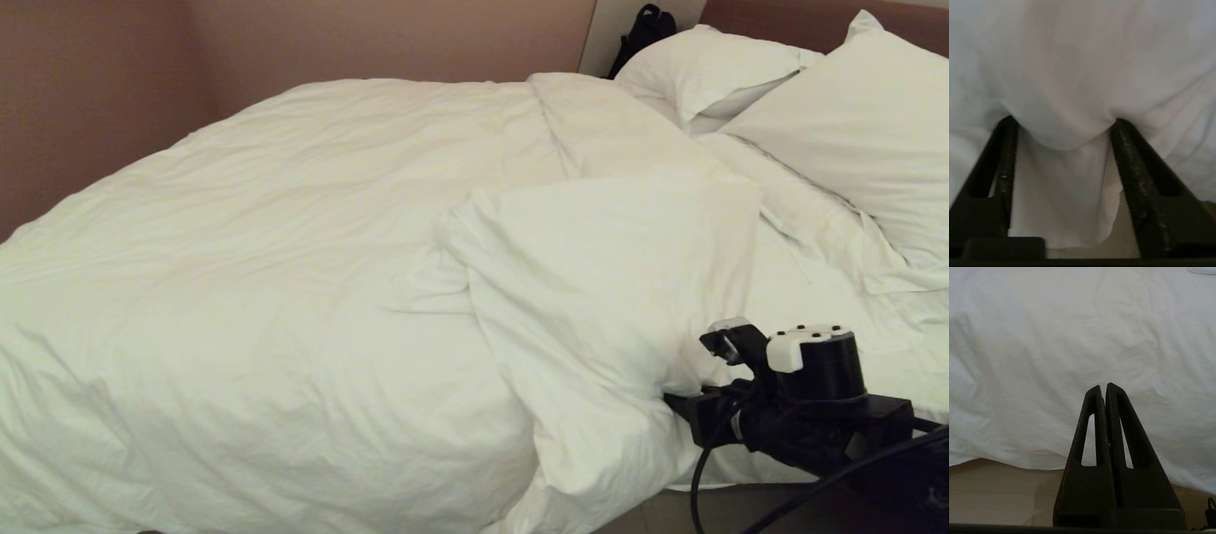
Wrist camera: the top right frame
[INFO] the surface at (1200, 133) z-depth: 174 mm.
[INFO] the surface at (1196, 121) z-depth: 170 mm.
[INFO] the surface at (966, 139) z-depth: 144 mm.
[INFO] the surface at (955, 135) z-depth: 143 mm.
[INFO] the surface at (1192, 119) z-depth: 167 mm.
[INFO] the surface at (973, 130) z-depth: 140 mm.
